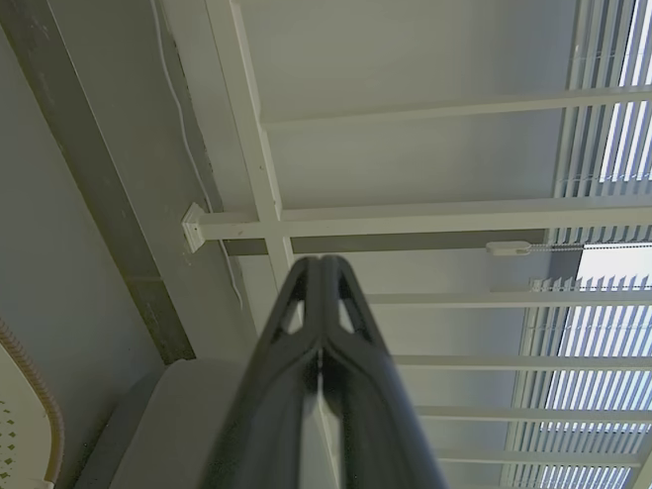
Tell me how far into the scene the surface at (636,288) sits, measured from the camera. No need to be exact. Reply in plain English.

The surface at (636,288) sits about 1034 millimetres away.

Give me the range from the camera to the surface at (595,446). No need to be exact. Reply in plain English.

The depth is 1285 millimetres.

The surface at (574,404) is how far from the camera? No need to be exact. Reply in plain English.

Estimated at 1208 millimetres.

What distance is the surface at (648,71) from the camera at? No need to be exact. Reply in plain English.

It's about 762 millimetres away.

